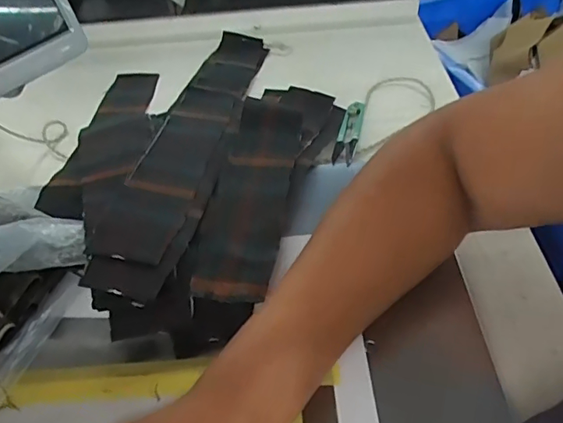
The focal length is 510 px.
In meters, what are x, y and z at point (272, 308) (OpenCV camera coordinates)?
(-0.005, 0.056, 0.296)

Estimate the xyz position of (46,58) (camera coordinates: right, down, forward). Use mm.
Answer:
(-221, -143, 483)

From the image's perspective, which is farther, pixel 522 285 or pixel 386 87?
pixel 386 87

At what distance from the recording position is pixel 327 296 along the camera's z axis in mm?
294

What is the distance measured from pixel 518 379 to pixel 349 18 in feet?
1.786

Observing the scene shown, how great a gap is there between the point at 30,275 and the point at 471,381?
0.326 meters

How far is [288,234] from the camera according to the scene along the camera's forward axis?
40.8 centimetres

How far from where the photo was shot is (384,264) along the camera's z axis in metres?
0.309

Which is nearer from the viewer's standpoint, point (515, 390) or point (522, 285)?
point (515, 390)

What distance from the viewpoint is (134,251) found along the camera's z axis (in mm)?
350

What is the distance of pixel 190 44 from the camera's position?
70.8 centimetres

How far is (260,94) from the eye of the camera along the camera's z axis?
0.577 m

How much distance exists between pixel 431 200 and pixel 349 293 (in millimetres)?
80

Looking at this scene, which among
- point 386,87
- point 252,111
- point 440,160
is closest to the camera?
point 440,160

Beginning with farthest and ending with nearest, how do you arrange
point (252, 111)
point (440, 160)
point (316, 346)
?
1. point (252, 111)
2. point (440, 160)
3. point (316, 346)

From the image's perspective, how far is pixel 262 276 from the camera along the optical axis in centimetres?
36.1

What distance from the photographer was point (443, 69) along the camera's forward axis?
0.610 meters

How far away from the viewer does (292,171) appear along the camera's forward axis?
44.6cm

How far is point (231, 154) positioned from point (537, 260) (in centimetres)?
26.6

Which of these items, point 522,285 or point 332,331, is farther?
point 522,285

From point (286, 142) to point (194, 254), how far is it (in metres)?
0.147

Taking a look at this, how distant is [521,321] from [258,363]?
0.196 metres

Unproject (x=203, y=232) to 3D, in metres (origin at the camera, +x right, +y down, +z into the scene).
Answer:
(-0.060, 0.016, 0.392)
